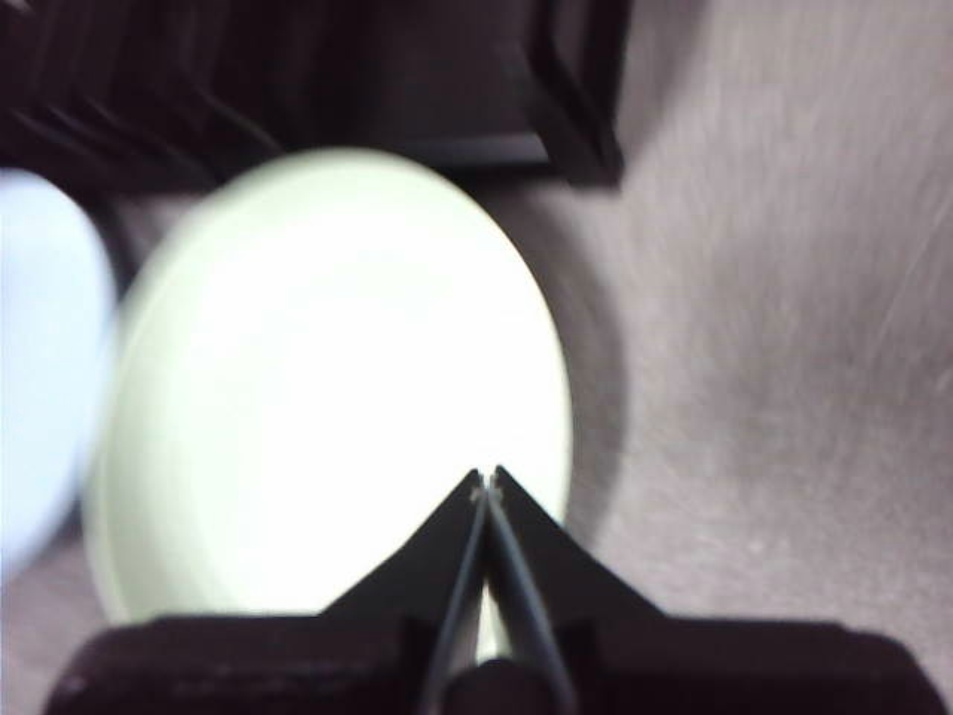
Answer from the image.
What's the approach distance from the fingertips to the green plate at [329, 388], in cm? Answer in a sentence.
Depth-wise, along the approach, the green plate at [329, 388] lies in front of the fingers by 11.9 cm.
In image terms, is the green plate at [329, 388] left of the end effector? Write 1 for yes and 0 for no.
1
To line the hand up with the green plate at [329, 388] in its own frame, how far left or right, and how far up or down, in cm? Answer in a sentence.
Aligning the claw with the green plate at [329, 388] in gripper coordinates takes 6.0 cm left and 3.2 cm down.
